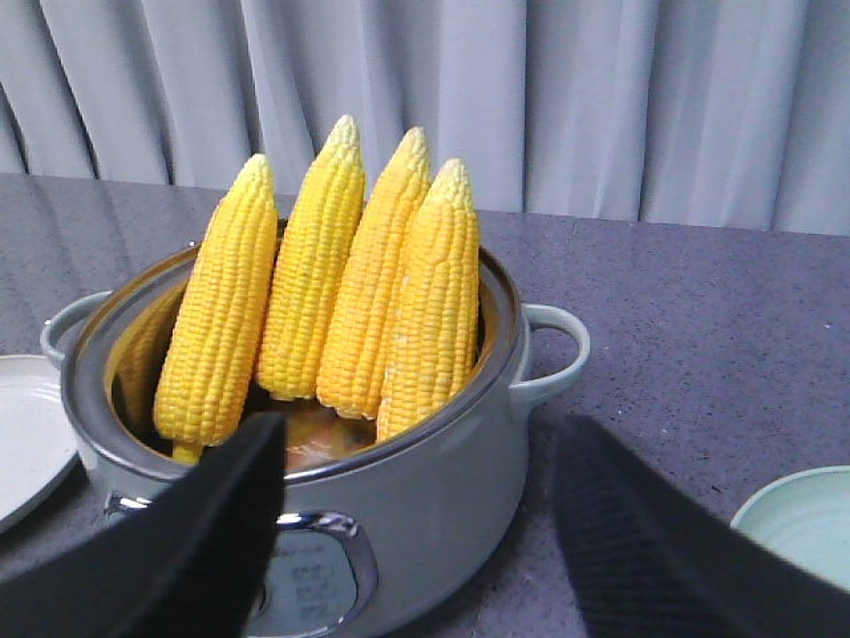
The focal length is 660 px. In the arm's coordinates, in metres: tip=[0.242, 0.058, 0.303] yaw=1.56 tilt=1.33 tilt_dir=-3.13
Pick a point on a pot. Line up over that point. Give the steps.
Pot: at (391, 524)
Going straight down, the gripper lands: below the picture
Gap right in the picture ≈ -0.024 m
Gap up in the picture ≈ 0.093 m
Picture right, in the arm's axes = (cos(yaw), sin(yaw)) = (cos(1.56), sin(1.56)) = (0.011, 1.000)
Picture up, in the arm's axes = (-sin(yaw), cos(yaw)) = (-1.000, 0.011)
Move = gap right × picture right + gap up × picture up = -0.024 × (0.011, 1.000) + 0.093 × (-1.000, 0.011) = (-0.093, -0.023) m
Goal = tip + move = (0.242, 0.058) + (-0.093, -0.023) = (0.149, 0.035) m
Distance to move = √((-0.093)² + (-0.023)²) = 0.096 m
Lined up already (within 0.02 m)? 0.096 ≥ 0.02, so no
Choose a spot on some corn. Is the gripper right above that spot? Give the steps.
Corn: at (202, 391)
Going straight down, the gripper lands: below the picture
Gap right in the picture ≈ -0.135 m
Gap up in the picture ≈ 0.196 m
Picture right, in the arm's axes = (cos(yaw), sin(yaw)) = (cos(1.56), sin(1.56)) = (0.011, 1.000)
Picture up, in the arm's axes = (-sin(yaw), cos(yaw)) = (-1.000, 0.011)
Move = gap right × picture right + gap up × picture up = -0.135 × (0.011, 1.000) + 0.196 × (-1.000, 0.011) = (-0.197, -0.133) m
Goal = tip + move = (0.242, 0.058) + (-0.197, -0.133) = (0.045, -0.075) m
Distance to move = √((-0.197)² + (-0.133)²) = 0.238 m
Lined up (within 0.02 m)? 0.238 ≥ 0.02, so no
